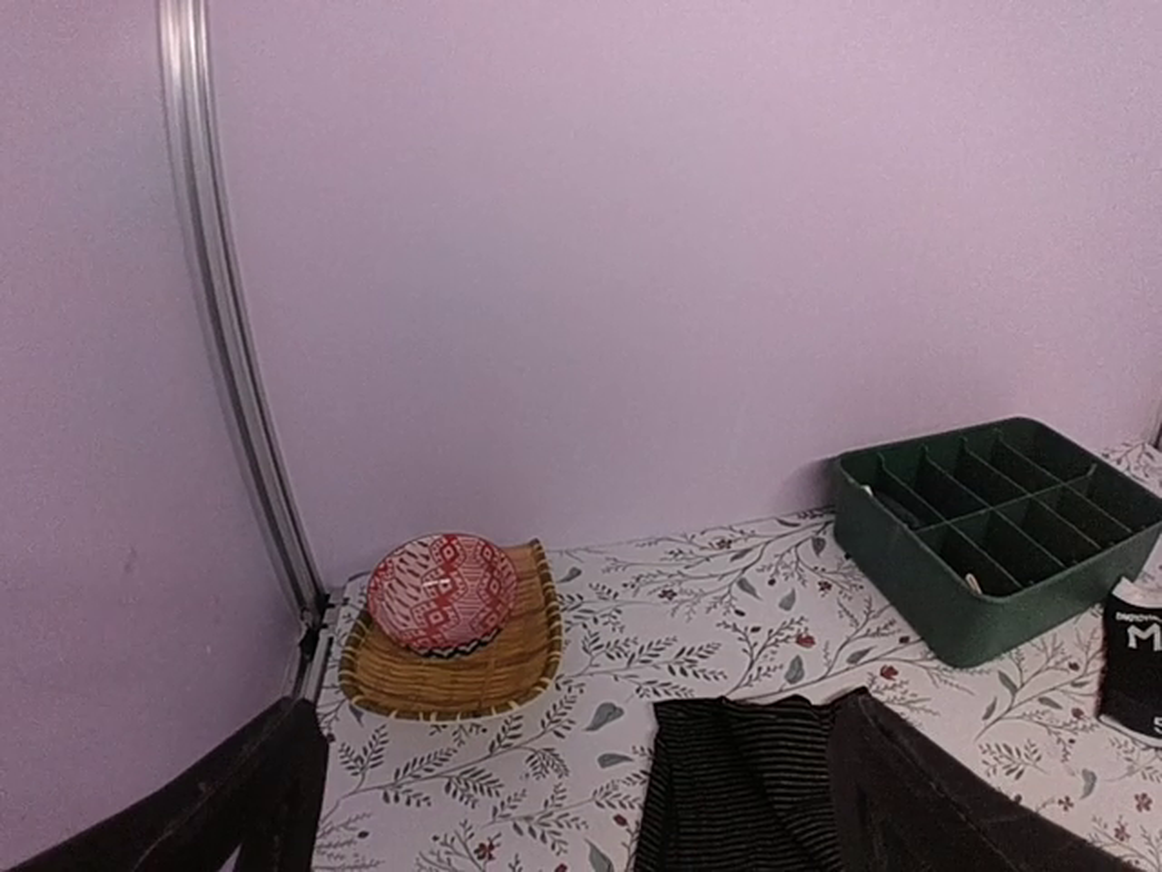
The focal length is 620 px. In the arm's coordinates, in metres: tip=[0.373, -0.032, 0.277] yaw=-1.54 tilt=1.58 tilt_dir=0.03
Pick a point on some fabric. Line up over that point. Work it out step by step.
Fabric: pixel (792, 785)
Going straight down, the gripper lands: below the picture
Offset right in the picture ~ 0.119 m
Offset up in the picture ~ 0.134 m
Picture right, in the arm's axes = (cos(yaw), sin(yaw)) = (cos(-1.54), sin(-1.54)) = (0.031, -1.000)
Picture up, in the arm's axes = (-sin(yaw), cos(yaw)) = (1.000, 0.031)
Move = offset right * picture right + offset up * picture up = 0.119 * (0.031, -1.000) + 0.134 * (1.000, 0.031) = (0.138, -0.115) m
New position = tip + move = (0.373, -0.032) + (0.138, -0.115) = (0.511, -0.147) m
Length of the move = sqrt(0.138**2 + (-0.115)**2) = 0.180 m
Lined up to begin with (within 0.02 m)? 0.180 >= 0.02, so no
